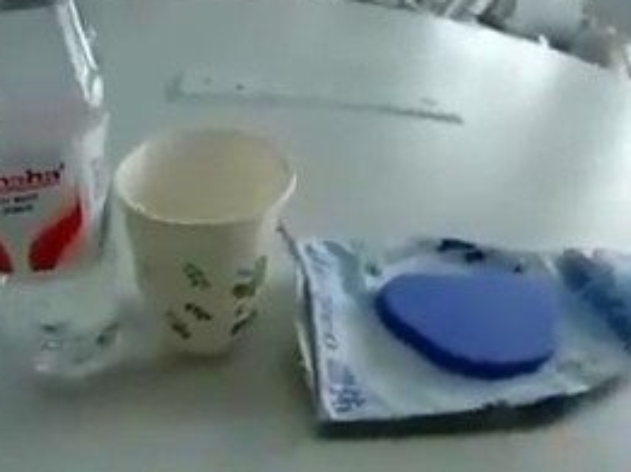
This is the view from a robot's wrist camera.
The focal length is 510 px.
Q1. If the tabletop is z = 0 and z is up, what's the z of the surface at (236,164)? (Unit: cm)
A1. Approx. 7.2 centimetres

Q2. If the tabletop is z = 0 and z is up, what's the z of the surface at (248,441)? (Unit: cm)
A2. Approx. 0.0 centimetres

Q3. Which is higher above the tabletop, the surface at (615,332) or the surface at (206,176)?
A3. The surface at (206,176)

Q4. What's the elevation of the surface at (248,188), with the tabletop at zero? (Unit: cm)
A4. Approx. 6.4 centimetres

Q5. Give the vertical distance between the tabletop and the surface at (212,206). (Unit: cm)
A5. Approx. 5.4 centimetres

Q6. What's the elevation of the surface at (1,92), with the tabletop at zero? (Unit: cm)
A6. Approx. 12.9 centimetres

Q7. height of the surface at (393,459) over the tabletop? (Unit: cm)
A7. Approx. 0.0 centimetres

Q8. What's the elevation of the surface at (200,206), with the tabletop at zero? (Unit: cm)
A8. Approx. 5.4 centimetres

